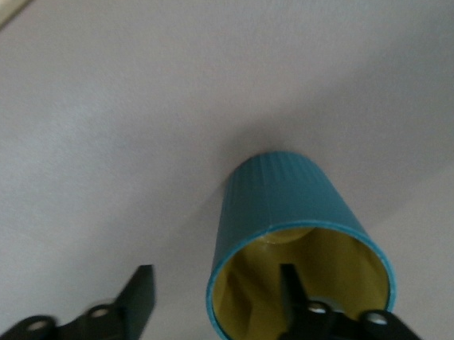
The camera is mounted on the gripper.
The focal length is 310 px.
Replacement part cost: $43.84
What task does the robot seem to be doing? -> It seems to be reaching to grasp an object by its rim.
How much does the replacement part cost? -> $43.84
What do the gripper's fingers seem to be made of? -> They seem to be made of black plastic or metal, with metal screws or pins.
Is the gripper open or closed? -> It is open.
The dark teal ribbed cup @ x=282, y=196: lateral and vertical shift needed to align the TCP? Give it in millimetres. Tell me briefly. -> The move is 32 millimeters to the right and 47 millimeters up.
